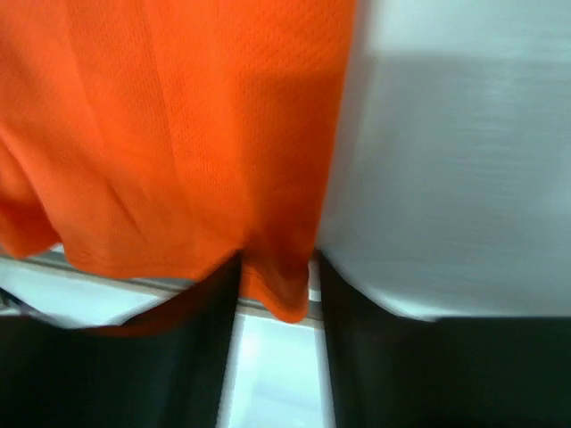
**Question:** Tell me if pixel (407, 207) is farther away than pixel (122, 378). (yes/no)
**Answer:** Yes.

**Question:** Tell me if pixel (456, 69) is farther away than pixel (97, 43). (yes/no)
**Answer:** No.

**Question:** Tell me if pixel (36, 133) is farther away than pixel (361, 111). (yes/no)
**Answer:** Yes.

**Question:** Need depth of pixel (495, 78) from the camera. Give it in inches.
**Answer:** 3.1 inches.

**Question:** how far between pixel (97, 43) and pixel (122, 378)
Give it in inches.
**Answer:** 3.7 inches.

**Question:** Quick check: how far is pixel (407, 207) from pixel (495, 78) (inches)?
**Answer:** 1.8 inches.

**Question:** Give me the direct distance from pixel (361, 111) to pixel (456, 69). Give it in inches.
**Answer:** 1.0 inches.

